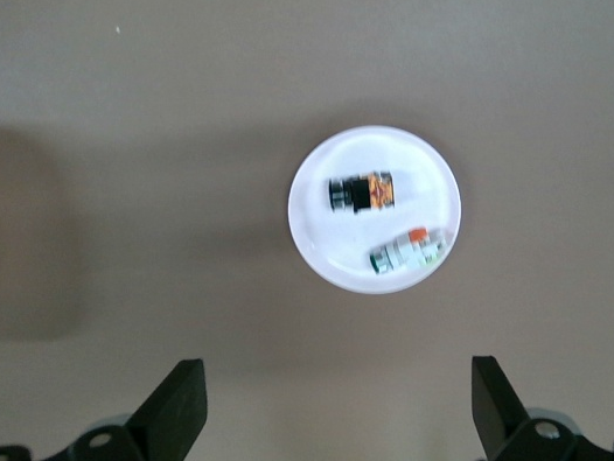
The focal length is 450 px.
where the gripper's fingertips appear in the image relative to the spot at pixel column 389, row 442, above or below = Above.
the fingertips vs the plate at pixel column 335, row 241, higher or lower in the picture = Lower.
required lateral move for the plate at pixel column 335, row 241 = Left.
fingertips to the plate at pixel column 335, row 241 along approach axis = 342 millimeters.
